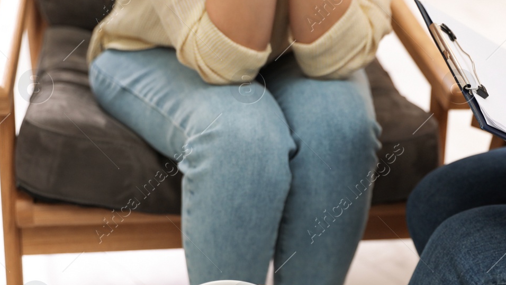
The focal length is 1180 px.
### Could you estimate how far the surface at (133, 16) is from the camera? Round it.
approx. 1.5m

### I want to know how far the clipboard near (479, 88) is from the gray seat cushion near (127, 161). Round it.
approx. 0.5m

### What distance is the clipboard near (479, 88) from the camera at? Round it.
approx. 1.2m

